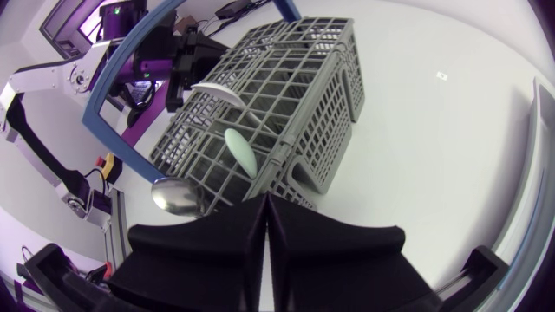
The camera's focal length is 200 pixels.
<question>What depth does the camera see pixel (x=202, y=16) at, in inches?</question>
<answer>58.0</answer>
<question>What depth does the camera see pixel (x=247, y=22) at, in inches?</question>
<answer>25.8</answer>
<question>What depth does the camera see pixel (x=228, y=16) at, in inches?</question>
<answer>32.6</answer>
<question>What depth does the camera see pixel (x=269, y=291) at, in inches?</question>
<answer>6.7</answer>
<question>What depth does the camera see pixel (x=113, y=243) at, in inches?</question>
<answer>11.0</answer>
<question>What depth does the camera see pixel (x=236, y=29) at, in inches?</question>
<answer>26.4</answer>
